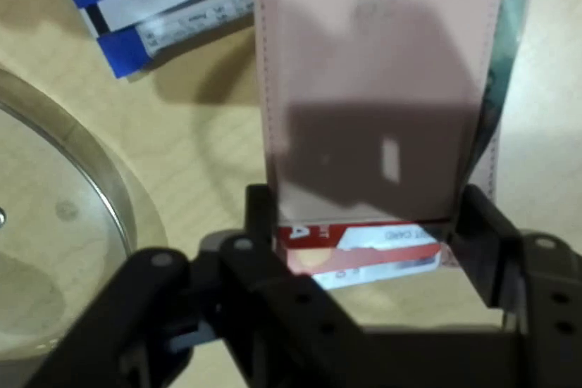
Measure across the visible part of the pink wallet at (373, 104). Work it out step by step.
True size: about 6.8 cm
Edge pixels: (262, 110), (505, 99)
Apparent size = sqrt((505 - 262)^2 + (110 - 99)^2) = 243 px
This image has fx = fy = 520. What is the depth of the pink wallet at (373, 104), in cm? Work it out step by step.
Depth = focal length * true size / apparent size = 520 * 6.8 / 243 = 14.6 cm
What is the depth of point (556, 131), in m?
0.257
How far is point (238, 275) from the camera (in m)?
0.111
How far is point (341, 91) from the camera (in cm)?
14.1
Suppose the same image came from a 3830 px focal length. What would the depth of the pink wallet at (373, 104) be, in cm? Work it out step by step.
Depth = focal length * true size / apparent size = 3830 * 6.8 / 243 = 107.2 cm
